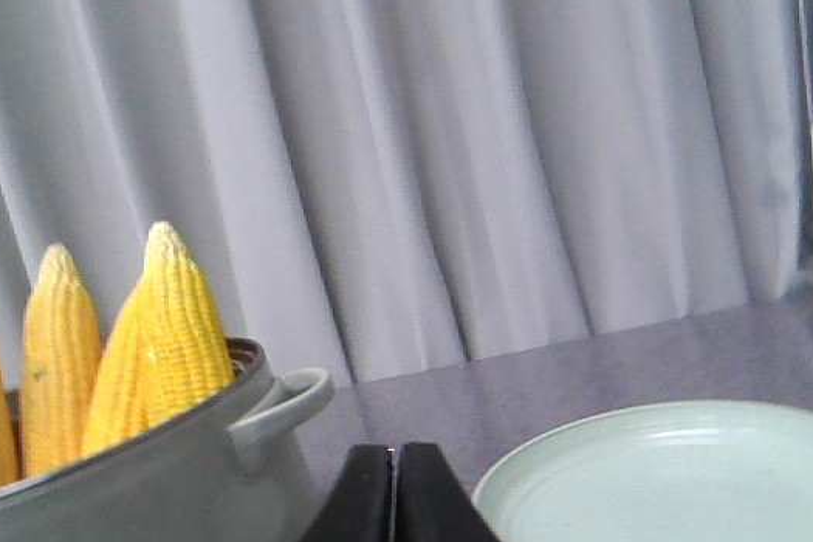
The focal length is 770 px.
> If you covered the right half of this photo with your hand, would most of the corn still be visible?
yes
> If only the right half of the picture were kept, would the corn be cropped out?
yes
> Which half of the photo should I crop off to remove the cream plate located at (691,507), left or right?
right
